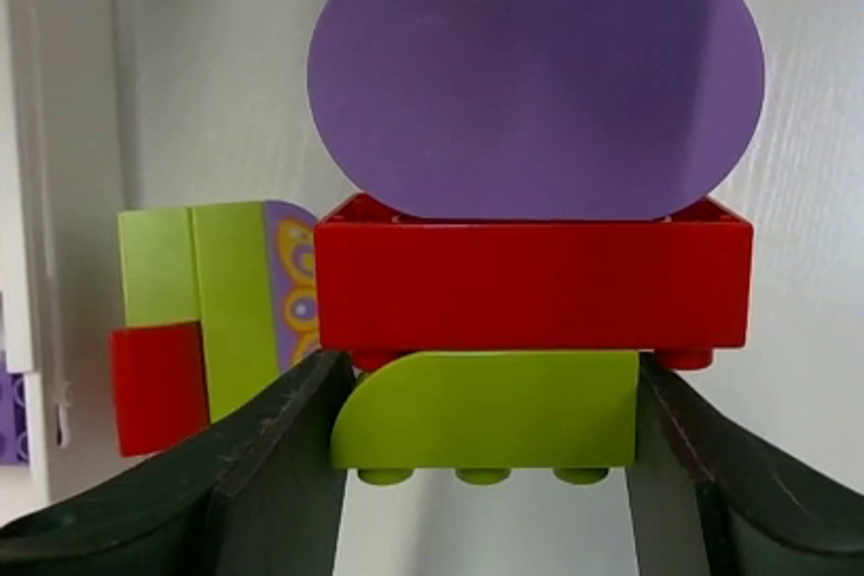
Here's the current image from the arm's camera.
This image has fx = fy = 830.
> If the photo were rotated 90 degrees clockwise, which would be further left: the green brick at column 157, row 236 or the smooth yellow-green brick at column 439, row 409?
the smooth yellow-green brick
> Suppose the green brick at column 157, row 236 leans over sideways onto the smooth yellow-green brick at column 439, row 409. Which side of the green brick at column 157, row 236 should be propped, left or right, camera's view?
right
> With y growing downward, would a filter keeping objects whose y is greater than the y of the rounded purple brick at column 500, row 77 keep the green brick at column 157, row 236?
yes
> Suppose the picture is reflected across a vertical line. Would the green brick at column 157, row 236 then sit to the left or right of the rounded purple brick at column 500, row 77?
right
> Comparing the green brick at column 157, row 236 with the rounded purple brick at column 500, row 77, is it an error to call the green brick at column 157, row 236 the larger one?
yes
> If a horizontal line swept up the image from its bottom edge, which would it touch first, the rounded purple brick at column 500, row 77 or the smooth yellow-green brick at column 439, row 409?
the smooth yellow-green brick
